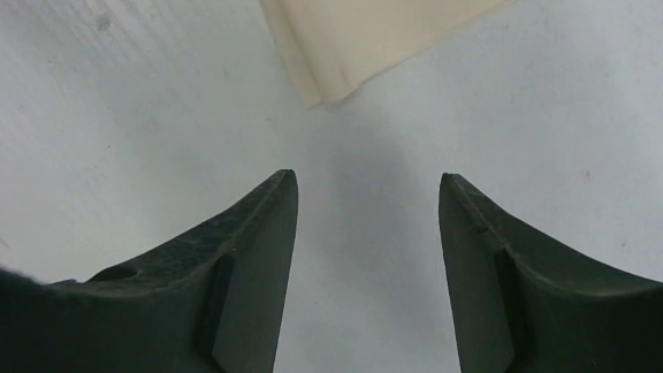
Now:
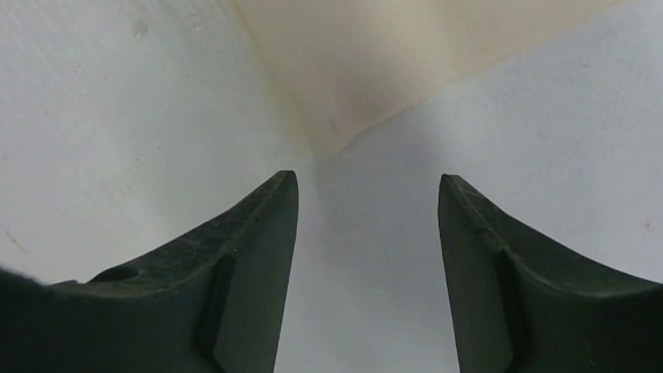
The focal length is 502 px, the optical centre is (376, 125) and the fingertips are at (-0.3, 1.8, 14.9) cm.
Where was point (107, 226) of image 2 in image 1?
[85, 214]
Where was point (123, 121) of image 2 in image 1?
[94, 110]
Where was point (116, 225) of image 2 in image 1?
[93, 212]
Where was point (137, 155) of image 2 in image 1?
[110, 142]
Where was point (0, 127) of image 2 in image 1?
out of view
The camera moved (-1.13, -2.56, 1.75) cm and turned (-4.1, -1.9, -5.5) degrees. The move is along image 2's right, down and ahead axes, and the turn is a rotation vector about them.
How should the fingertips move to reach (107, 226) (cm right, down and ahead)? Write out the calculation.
Same point in image 1: (85, 214)
Lens distortion: small
Without the rotation = (85, 214) rotated by (4.1, 1.9, 5.5) degrees = (104, 149)
Disparity in y = 149 − 226 = -77 px
Pixels from centre = 149 − 125 = 24 px
Depth = (focal length × move down − pixels from centre × move ahead) ÷ disparity = (502 × (-2.56) − 24 × 1.75) ÷ (-77) = (-1285.12 − 42) ÷ (-77) = -1327.12 ÷ (-77) = 17.2 cm
Right of the camera = (x − centre x) × depth ÷ focal length = (107 − 376) × 17.2 ÷ 502 = -9.2 cm
Down from the camera = (y − centre y) × depth ÷ focal length = (226 − 125) × 17.2 ÷ 502 = 3.5 cm
Offset = (right, down, depth) − fingertips = (-9.2, 3.5, 17.2) − (-0.3, 1.8, 14.9) = (-8.9, 1.7, 2.3) cm
Between the fingers? no
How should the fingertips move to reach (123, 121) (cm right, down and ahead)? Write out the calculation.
Same point in image 1: (94, 110)
Lens distortion: small
Without the rotation = (94, 110) rotated by (4.1, 1.9, 5.5) degrees = (118, 49)
Disparity in y = 49 − 121 = -72 px
Pixels from centre = 49 − 125 = -76 px
Depth = (focal length × move down − pixels from centre × move ahead) ÷ disparity = (502 × (-2.56) − (-76) × 1.75) ÷ (-72) = (-1285.12 − (-133)) ÷ (-72) = -1152.12 ÷ (-72) = 16.0 cm
Right of the camera = (x − centre x) × depth ÷ focal length = (123 − 376) × 16.0 ÷ 502 = -8.1 cm
Down from the camera = (y − centre y) × depth ÷ focal length = (121 − 125) × 16.0 ÷ 502 = -0.1 cm
Offset = (right, down, depth) − fingertips = (-8.1, -0.1, 16.0) − (-0.3, 1.8, 14.9) = (-7.8, -1.9, 1.1) cm
Between the fingers? no
